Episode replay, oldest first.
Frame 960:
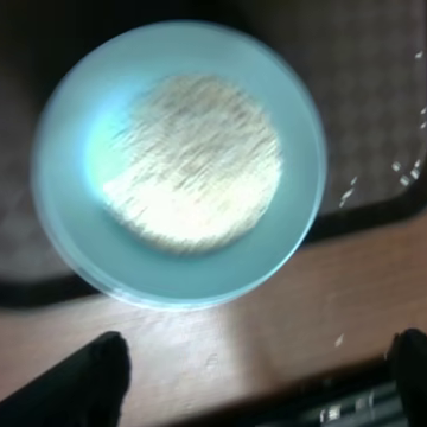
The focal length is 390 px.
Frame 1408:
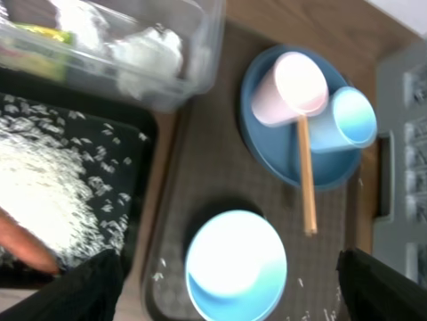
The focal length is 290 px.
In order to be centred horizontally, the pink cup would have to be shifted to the left.
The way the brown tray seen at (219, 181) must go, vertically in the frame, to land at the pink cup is up.
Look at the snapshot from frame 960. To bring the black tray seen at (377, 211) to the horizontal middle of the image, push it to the left.
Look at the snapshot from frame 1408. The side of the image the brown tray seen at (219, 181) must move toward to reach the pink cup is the right.
